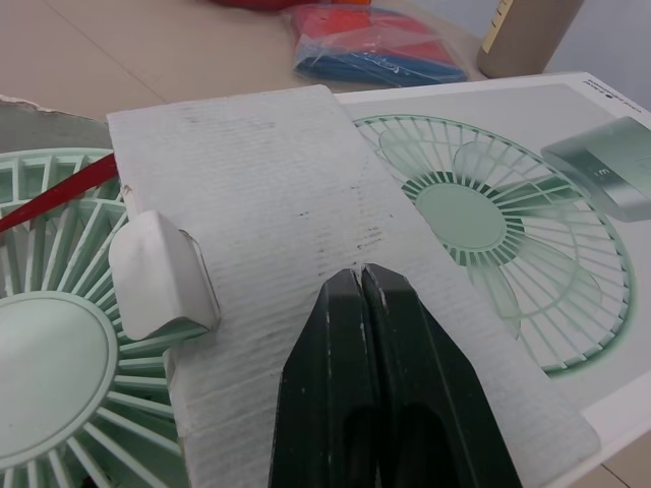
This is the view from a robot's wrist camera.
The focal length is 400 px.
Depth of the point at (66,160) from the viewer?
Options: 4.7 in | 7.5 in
4.7 in
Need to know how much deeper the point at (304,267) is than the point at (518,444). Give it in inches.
0.9 in
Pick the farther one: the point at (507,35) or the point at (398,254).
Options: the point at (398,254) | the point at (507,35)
the point at (507,35)
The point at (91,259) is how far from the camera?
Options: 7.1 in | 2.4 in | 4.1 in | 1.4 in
4.1 in
